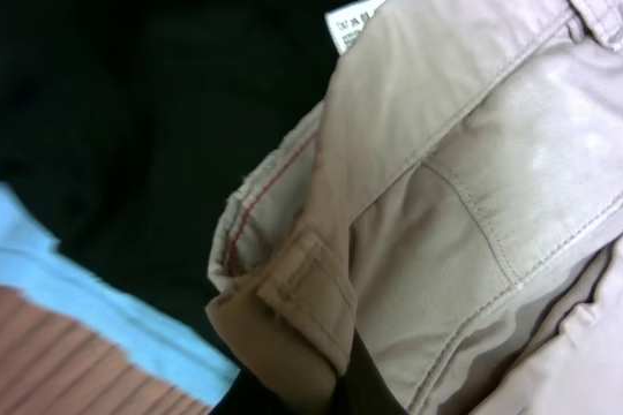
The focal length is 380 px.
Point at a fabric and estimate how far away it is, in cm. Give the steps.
Position in the image: (422, 217)
Edge pixels: (330, 84), (576, 277)
Apparent span = √((576 − 330)² + (277 − 84)²) = 313 px
Real span ≈ 9.7 cm
Depth = focal length × real span ÷ apparent span = 380 × 9.7 ÷ 313 = 11.8 cm
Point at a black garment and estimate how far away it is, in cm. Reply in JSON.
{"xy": [122, 102], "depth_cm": 12.5}
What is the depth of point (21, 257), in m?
0.154
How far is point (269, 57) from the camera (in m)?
0.127
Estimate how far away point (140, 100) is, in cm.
12.8
